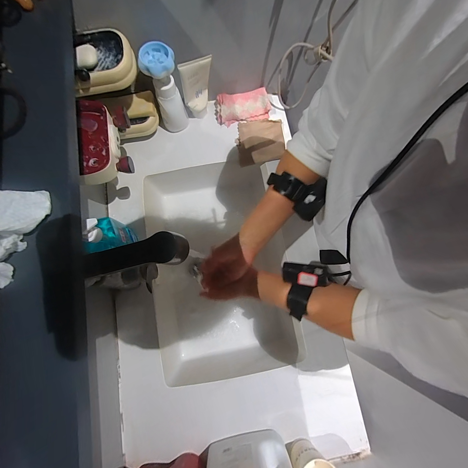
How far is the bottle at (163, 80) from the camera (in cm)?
52.1
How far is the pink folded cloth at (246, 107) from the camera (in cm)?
60.5
